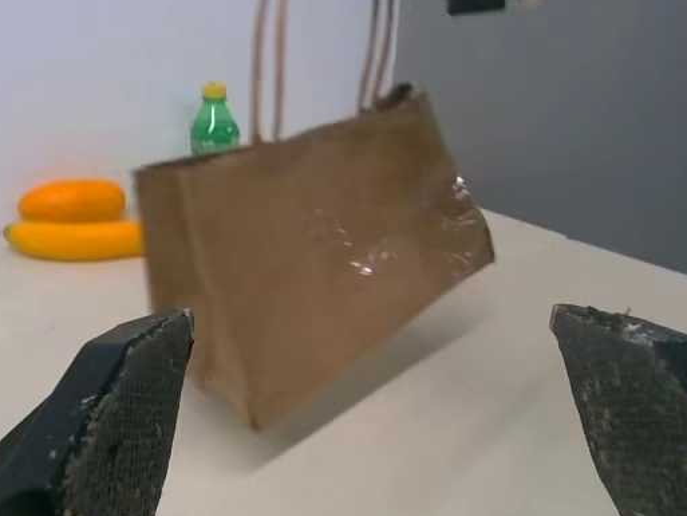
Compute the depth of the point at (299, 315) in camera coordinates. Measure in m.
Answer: 0.289
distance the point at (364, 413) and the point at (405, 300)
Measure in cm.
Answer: 7.9
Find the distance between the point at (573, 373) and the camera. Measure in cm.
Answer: 9.7
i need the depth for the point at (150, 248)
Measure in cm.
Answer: 28.1
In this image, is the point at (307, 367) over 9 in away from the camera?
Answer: Yep.
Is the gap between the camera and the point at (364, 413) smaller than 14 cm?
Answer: Nope.
